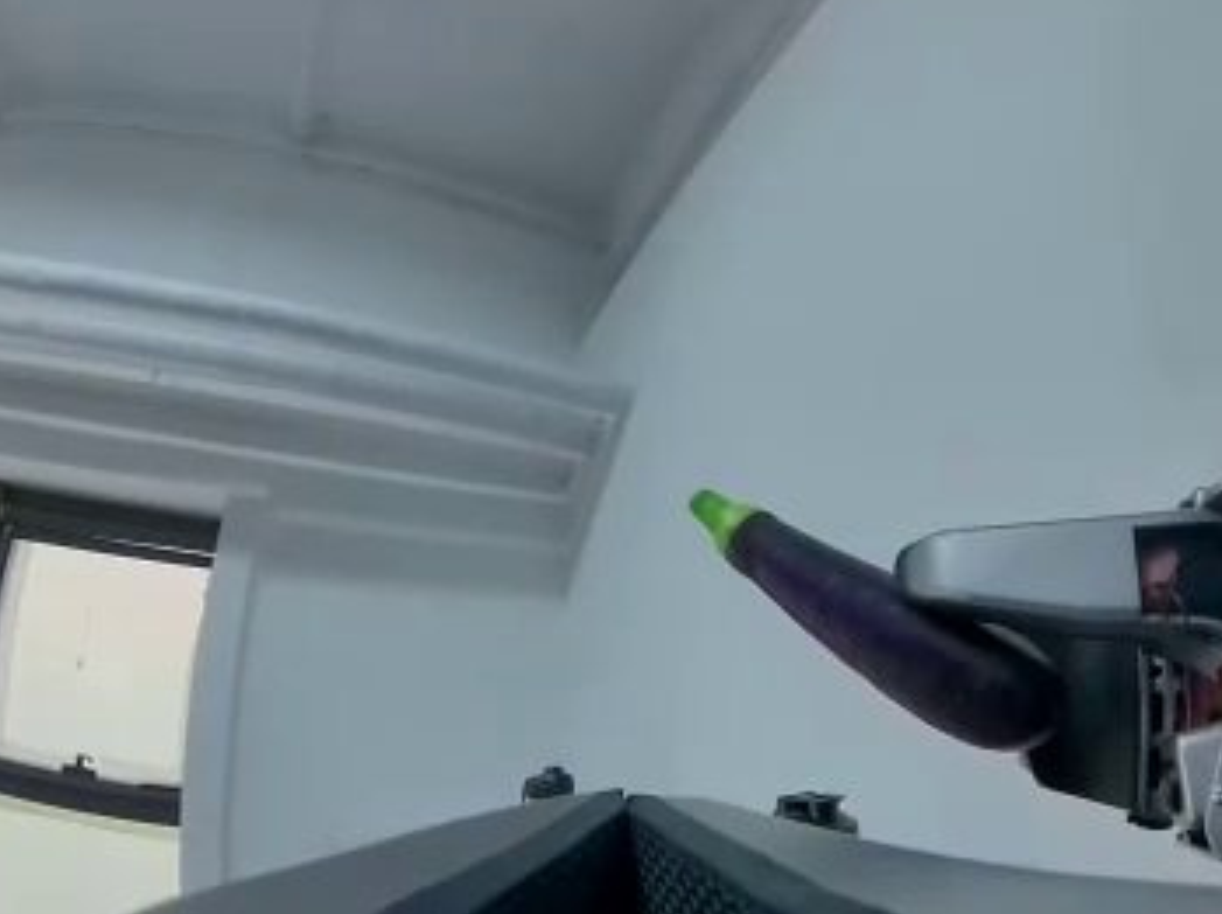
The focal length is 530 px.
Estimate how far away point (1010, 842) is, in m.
0.440
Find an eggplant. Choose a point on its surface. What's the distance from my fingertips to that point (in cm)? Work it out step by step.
Where the fingertips would meet: at (675, 763), depth ≈ 11.0 cm
Eggplant: at (863, 621), depth ≈ 16.7 cm
Ahead = object depth - fingertip depth = 16.7 - 11.0 = 5.7 cm
Right of the fingertips ≈ 6.7 cm
Down from the fingertips ≈ -2.0 cm
Straight-line distance = √(ahead² + right² + down²) = √(5.7² + 6.7² + (-2.0)²) = 9.0 cm
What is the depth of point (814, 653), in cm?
73.8
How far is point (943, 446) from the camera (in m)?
0.595
